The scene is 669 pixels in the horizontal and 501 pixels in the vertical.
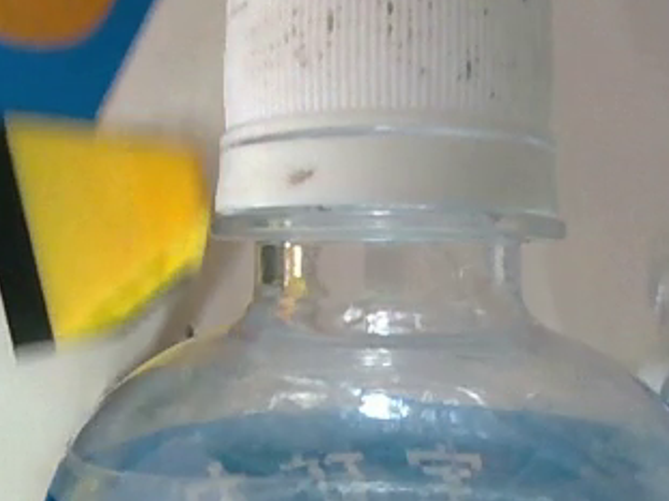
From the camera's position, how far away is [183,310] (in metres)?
0.75

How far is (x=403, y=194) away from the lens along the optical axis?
6.7 cm

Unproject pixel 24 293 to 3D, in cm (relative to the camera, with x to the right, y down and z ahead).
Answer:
(-7.8, 1.1, 21.6)

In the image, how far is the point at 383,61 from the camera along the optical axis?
2.64 inches

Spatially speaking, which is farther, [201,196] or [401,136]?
[201,196]

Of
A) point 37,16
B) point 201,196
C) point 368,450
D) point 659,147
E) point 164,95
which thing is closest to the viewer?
point 368,450

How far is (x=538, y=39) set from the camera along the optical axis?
0.249ft

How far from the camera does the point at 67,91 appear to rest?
2.159ft

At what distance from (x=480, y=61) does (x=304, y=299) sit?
24 mm

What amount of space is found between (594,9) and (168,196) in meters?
0.43

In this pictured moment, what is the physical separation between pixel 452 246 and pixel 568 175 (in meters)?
0.47

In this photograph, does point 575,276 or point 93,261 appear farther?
point 575,276

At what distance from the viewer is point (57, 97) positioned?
25.73 inches

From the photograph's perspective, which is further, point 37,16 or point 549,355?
point 37,16

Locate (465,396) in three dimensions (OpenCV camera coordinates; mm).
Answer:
(10, 11, 61)

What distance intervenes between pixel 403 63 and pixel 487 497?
0.03 m

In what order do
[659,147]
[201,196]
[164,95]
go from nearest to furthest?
1. [201,196]
2. [659,147]
3. [164,95]

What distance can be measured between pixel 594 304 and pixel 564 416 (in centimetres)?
43.3

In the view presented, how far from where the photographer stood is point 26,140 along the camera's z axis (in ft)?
0.70

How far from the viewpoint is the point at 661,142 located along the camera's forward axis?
0.48 meters

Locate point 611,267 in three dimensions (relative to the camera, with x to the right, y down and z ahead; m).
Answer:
(0.157, 0.010, 0.474)

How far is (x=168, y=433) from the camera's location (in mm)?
63
